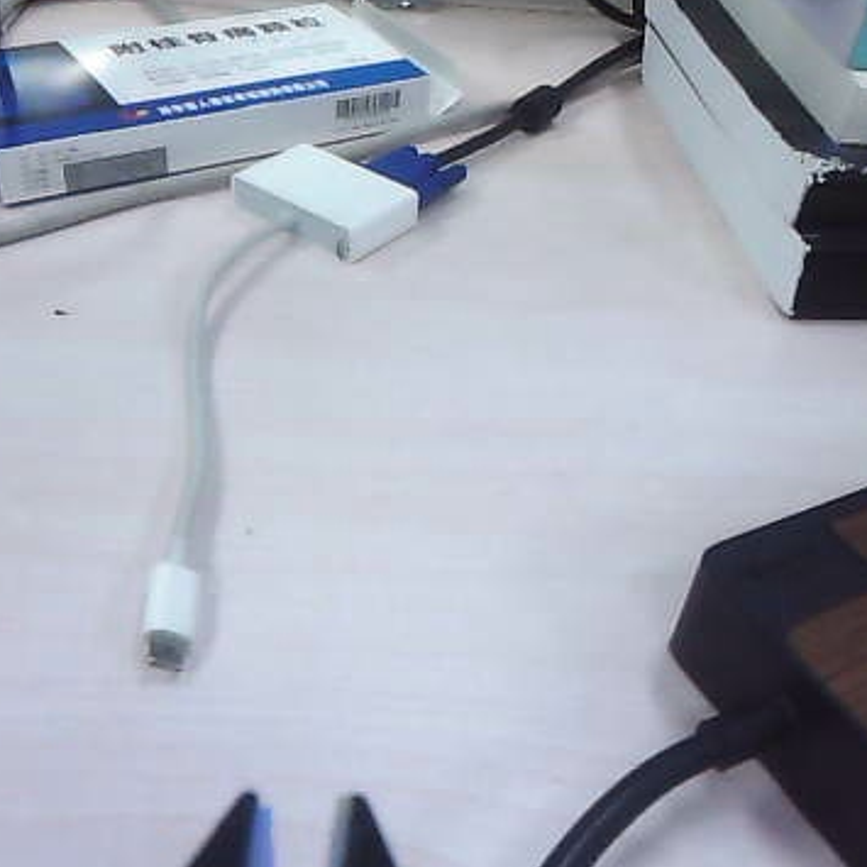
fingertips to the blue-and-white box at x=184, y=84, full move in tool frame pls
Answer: left 88 millimetres, down 42 millimetres, forward 392 millimetres
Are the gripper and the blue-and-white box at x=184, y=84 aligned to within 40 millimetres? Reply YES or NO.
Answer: NO
